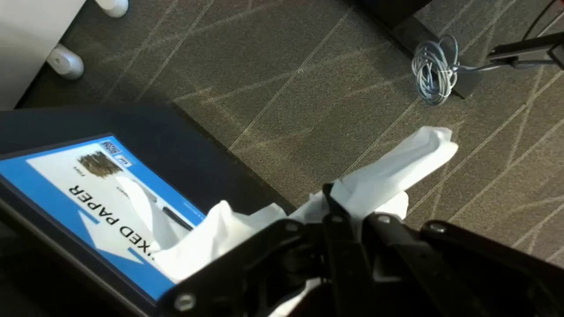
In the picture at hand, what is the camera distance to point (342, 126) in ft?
3.111

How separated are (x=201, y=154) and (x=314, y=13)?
1.618ft

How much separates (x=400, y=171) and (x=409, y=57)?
851mm

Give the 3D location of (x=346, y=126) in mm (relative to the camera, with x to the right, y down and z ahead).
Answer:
(184, -99, 947)

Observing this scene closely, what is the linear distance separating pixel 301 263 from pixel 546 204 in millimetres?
1141

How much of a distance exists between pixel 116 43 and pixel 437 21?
3.010 ft

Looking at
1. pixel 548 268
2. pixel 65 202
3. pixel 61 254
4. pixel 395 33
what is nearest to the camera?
pixel 548 268

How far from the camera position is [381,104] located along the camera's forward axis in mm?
926

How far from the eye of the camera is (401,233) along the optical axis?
11.7 cm

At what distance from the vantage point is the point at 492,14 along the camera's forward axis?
0.880m

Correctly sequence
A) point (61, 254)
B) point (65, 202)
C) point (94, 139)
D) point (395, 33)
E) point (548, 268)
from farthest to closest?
1. point (395, 33)
2. point (94, 139)
3. point (65, 202)
4. point (61, 254)
5. point (548, 268)

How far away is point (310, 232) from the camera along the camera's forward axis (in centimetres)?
12.6

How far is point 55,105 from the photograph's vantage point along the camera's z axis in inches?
39.49

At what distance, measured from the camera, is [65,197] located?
1.225 feet

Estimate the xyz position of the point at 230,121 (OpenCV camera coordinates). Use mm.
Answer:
(-158, -116, 970)

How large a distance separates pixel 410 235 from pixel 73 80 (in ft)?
3.724

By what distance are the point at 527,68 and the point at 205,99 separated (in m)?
0.902

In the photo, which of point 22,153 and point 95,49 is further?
point 95,49

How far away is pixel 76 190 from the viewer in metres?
0.395

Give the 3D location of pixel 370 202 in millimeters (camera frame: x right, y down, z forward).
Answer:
(38, 18, 140)

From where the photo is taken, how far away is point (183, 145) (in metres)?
0.744

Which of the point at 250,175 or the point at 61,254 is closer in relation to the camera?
the point at 61,254

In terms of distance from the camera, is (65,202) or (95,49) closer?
(65,202)
